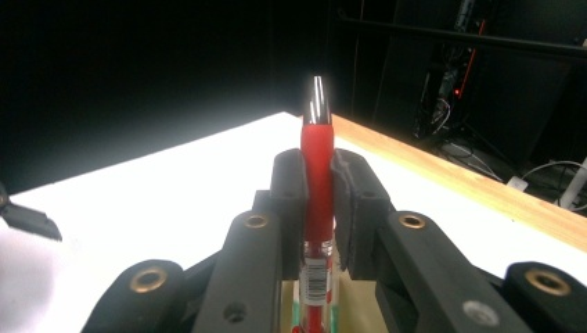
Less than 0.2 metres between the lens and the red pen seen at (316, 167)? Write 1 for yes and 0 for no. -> 1
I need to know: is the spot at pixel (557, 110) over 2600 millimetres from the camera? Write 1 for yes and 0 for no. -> 0
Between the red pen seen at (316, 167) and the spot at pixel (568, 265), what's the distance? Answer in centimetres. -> Approximately 30.4 centimetres.
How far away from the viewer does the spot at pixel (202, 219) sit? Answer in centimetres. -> Approximately 32.3 centimetres.
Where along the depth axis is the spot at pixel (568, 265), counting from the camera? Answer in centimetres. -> Approximately 26.7 centimetres.
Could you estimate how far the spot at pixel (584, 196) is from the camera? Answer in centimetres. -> Approximately 127.4 centimetres.
